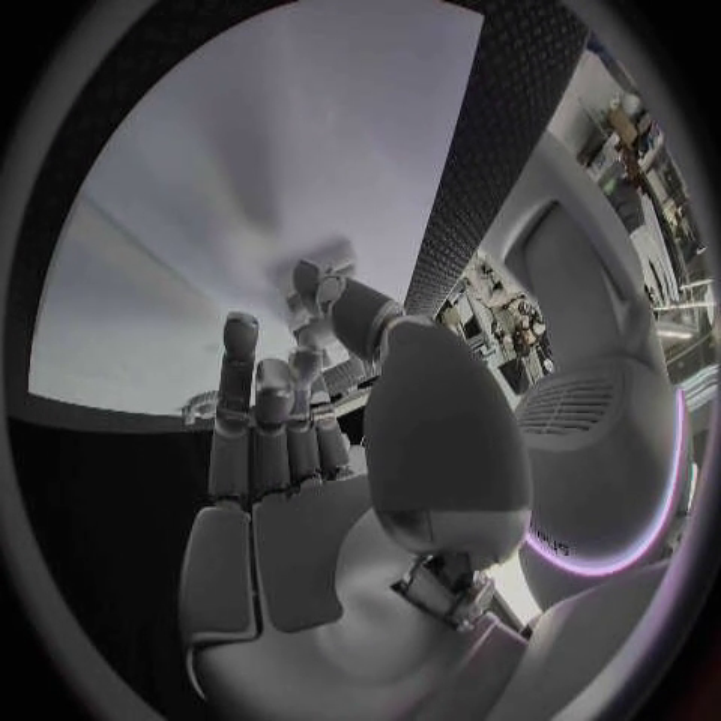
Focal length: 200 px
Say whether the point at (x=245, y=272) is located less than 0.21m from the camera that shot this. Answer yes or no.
yes
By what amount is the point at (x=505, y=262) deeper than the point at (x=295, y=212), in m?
0.182m
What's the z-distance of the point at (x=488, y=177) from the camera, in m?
0.116m
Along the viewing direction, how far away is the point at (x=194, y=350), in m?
0.148m
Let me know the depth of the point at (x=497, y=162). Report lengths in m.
0.103m
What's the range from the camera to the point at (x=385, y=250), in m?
0.152m
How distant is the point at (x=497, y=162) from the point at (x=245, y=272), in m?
0.195m
